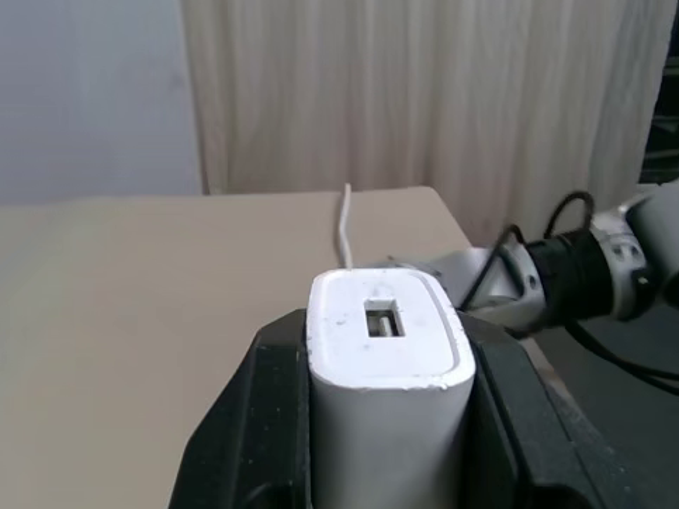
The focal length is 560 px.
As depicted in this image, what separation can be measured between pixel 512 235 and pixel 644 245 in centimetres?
7.5

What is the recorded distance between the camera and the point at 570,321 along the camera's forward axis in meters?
0.346

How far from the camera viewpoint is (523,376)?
0.242 ft

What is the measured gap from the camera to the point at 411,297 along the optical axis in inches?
3.39

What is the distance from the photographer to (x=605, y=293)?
0.330 m

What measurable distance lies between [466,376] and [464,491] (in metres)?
0.018

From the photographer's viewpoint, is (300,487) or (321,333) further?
(321,333)

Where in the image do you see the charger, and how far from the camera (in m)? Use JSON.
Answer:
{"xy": [383, 432], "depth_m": 0.069}

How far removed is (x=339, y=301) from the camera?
0.085m

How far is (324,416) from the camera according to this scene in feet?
0.233

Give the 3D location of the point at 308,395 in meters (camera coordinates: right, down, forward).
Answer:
(-0.004, 0.019, 0.073)

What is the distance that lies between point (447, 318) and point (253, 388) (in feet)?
0.099

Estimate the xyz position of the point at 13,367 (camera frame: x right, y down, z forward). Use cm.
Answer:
(-25.1, 8.7, 40.9)

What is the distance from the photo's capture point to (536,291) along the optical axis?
0.328 m

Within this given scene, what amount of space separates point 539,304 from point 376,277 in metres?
0.263

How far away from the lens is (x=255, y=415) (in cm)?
6.5

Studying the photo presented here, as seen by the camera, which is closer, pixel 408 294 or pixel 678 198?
pixel 408 294

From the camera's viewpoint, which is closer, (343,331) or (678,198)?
(343,331)
